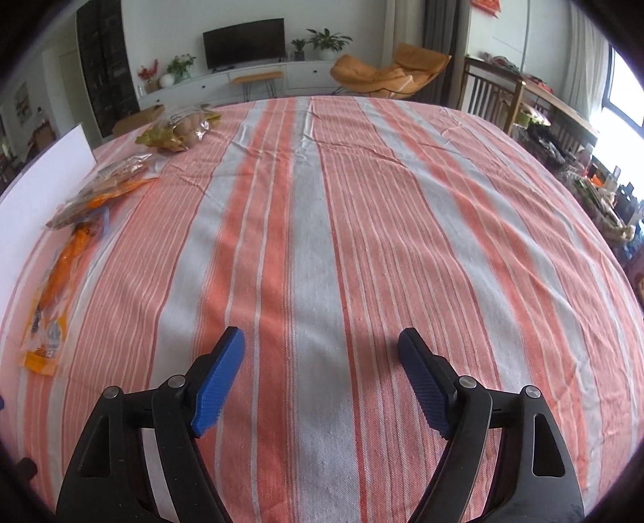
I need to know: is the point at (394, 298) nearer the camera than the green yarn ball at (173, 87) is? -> Not in this picture.
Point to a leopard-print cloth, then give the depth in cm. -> No leopard-print cloth in view.
